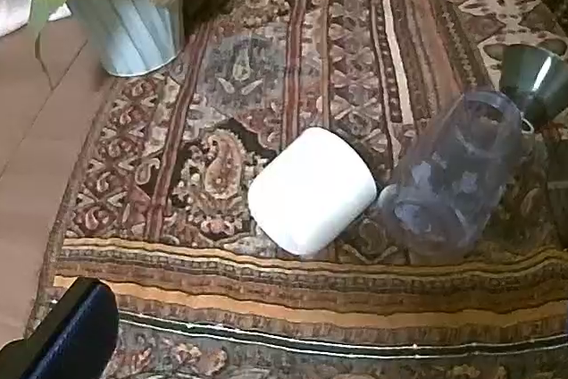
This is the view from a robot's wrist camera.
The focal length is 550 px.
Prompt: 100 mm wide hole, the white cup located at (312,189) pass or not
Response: Yes.

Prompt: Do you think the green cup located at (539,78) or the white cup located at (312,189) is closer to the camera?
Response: The white cup.

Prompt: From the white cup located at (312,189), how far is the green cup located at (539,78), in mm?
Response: Around 205 mm.

